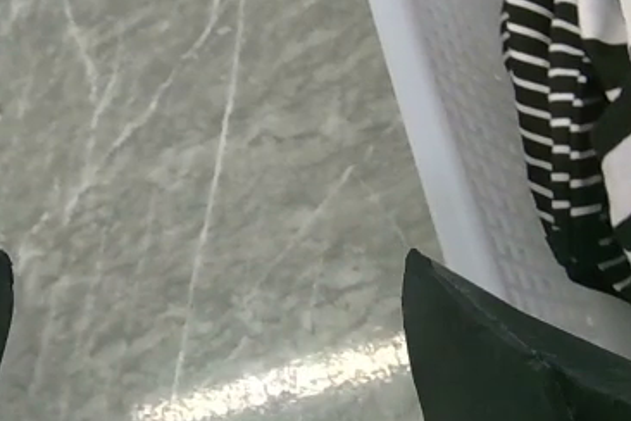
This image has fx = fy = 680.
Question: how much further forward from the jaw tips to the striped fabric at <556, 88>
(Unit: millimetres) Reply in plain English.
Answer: Approximately 99 millimetres.

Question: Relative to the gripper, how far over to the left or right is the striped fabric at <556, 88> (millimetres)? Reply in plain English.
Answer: It's 120 millimetres right.

